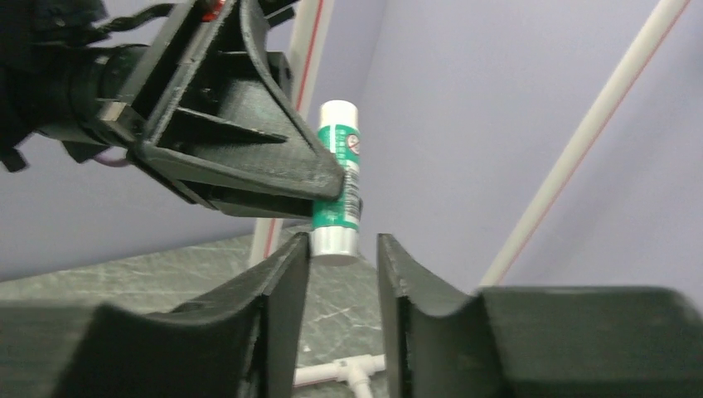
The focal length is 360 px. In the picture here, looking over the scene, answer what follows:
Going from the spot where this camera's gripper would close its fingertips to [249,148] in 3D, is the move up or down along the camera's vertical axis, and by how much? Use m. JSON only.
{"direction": "up", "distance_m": 0.040}

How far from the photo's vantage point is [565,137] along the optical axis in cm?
54.3

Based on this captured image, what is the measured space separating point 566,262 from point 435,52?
446 millimetres

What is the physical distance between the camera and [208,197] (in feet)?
0.596

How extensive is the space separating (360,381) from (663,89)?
1.952 feet

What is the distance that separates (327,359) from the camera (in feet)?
2.032

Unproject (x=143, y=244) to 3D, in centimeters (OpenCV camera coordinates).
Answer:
(-43.0, 9.4, 71.7)

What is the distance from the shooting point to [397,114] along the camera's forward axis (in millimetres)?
794

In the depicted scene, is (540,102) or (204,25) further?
(540,102)

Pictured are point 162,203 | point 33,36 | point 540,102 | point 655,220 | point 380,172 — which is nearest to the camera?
point 33,36

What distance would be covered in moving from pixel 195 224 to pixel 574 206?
0.717m

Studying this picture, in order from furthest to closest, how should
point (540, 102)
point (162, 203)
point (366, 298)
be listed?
point (366, 298) > point (162, 203) > point (540, 102)

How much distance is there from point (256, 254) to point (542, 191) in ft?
1.286

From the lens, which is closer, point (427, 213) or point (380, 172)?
point (427, 213)

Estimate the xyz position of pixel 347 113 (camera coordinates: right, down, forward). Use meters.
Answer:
(-0.005, -0.039, 0.166)

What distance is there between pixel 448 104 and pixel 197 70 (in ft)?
1.959

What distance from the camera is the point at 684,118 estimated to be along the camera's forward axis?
449 millimetres

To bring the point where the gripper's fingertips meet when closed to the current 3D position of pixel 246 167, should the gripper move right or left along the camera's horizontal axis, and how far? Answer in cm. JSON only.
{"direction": "left", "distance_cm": 4.1}

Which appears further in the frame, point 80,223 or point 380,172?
point 380,172

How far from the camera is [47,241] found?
1.985 ft

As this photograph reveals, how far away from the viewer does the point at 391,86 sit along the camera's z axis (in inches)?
31.36

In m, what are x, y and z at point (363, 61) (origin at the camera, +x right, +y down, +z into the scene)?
(0.013, -0.309, 0.819)

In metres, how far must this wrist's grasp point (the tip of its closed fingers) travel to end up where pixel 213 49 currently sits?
0.112

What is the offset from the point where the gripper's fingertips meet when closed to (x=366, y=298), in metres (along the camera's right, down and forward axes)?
(0.023, 0.200, 0.626)

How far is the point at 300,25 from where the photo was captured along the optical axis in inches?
10.49

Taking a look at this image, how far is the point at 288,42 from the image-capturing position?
2.211 ft

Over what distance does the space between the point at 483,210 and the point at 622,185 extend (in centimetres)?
21.5
